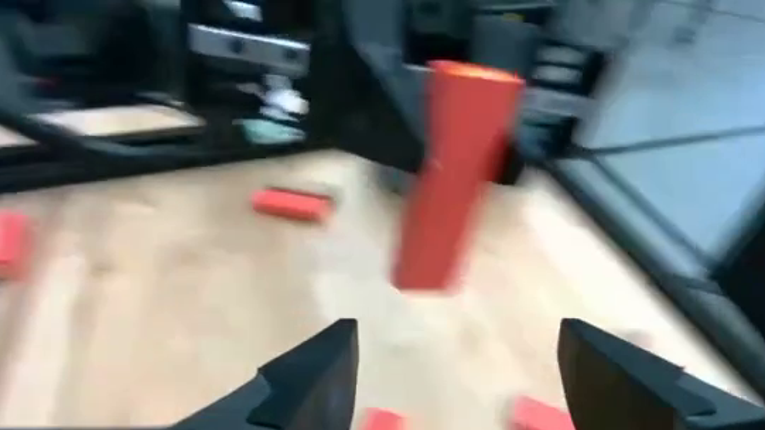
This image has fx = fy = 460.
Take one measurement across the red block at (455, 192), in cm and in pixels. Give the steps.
True size ≈ 6.9 cm
Opposite edges: (437, 289), (479, 67)
Apparent size = √((479 - 437)² + (289 - 67)²) = 226 px
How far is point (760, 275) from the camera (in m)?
1.381
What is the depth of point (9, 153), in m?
0.515
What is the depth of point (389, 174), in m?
0.510
